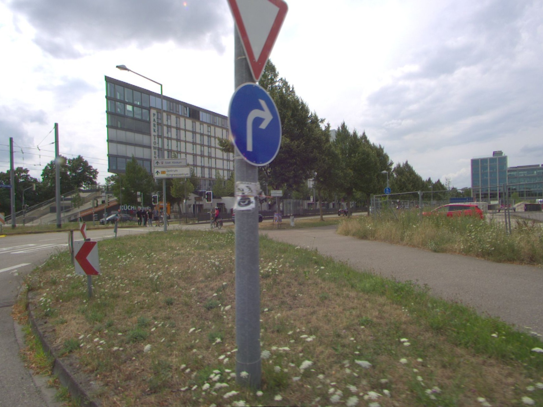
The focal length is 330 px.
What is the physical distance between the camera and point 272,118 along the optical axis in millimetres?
2775

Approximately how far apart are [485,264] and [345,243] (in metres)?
5.94

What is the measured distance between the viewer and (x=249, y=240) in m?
14.2

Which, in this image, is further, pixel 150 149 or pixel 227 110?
pixel 150 149

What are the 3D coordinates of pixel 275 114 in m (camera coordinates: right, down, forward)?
(0.03, -0.72, 2.82)

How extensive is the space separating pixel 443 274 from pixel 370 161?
40458mm

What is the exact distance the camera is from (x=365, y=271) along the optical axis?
781 cm

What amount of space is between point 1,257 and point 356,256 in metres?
11.4

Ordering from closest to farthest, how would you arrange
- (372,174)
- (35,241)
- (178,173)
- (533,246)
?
1. (533,246)
2. (35,241)
3. (178,173)
4. (372,174)

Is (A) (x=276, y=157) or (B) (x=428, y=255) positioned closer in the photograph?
(A) (x=276, y=157)

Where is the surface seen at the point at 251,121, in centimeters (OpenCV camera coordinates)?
(-16, -61, 262)

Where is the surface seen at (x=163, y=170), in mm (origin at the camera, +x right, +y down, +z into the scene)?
(-7143, -2129, 21873)

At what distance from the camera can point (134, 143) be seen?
7425 cm

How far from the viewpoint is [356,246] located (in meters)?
12.6

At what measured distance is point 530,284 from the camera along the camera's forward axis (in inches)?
239

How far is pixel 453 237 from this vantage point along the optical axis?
1085 cm

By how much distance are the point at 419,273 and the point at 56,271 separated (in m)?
7.85

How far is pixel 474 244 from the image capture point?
935 cm

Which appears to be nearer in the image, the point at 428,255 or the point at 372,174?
the point at 428,255

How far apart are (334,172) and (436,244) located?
32.5 metres

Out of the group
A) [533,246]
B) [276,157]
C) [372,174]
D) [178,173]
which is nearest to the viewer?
[276,157]

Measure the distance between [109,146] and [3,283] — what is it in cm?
6999

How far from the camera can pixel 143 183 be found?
190 ft
